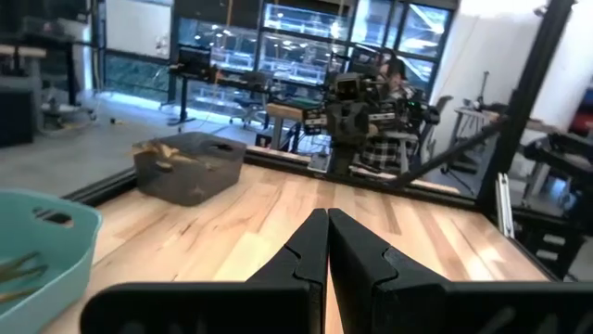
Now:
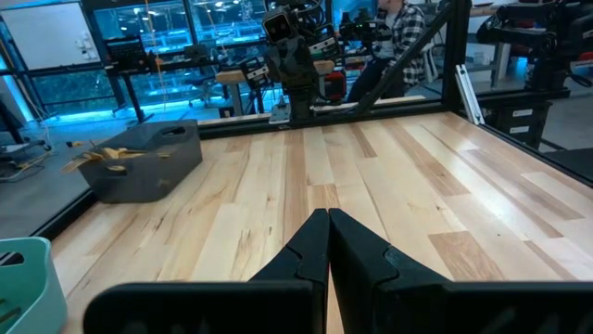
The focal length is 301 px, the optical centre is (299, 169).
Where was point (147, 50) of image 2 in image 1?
[212, 63]
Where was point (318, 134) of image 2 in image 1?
[349, 193]
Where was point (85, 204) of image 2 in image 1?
[124, 187]
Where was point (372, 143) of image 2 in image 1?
[400, 220]
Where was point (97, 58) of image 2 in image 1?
[167, 56]
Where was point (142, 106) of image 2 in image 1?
[187, 108]
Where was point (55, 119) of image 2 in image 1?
[109, 94]
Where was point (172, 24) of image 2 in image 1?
[240, 47]
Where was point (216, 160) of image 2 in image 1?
[250, 186]
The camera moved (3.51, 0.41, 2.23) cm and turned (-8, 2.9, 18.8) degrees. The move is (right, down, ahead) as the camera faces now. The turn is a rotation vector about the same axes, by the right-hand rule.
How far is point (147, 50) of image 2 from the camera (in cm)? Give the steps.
Same point in image 1: (212, 63)
Lens distortion: small
Corrected for the turn = (212, 63) rotated by (8, -2.9, -18.8) degrees = (151, 51)
Parallax in x = 151 - 147 = 4 px, too small to triangulate
Depth ≈ 355.0 cm
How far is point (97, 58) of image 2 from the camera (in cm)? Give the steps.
Same point in image 1: (167, 56)
Lens distortion: small
Corrected for the turn = (167, 56) rotated by (8, -2.9, -18.8) degrees = (101, 59)
Parallax in x = 101 - 97 = 4 px, too small to triangulate
Depth ≈ 373.6 cm
